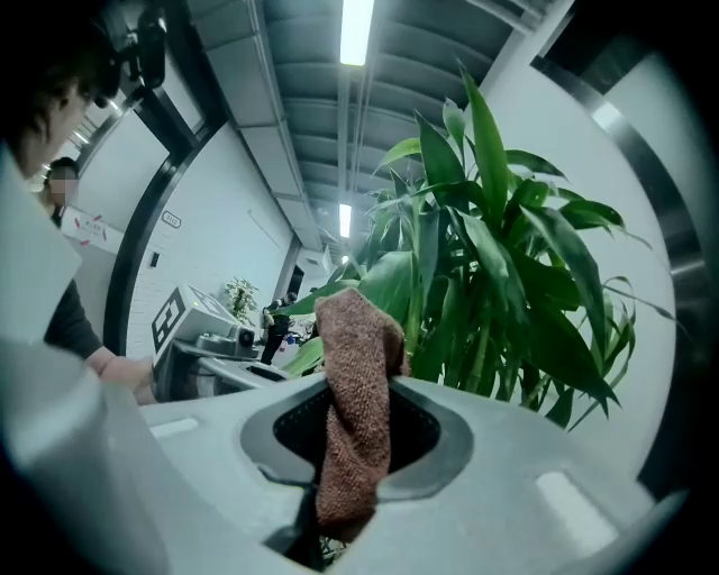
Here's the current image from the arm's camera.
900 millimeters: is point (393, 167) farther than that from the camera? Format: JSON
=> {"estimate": true}
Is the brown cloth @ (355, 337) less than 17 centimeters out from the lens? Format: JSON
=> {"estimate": true}
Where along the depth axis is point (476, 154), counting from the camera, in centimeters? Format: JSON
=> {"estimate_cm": 13.9}
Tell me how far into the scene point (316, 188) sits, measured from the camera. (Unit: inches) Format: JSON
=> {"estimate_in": 102.2}
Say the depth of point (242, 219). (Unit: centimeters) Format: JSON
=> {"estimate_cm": 231.0}
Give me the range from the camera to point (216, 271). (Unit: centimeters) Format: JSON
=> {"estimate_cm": 204.4}
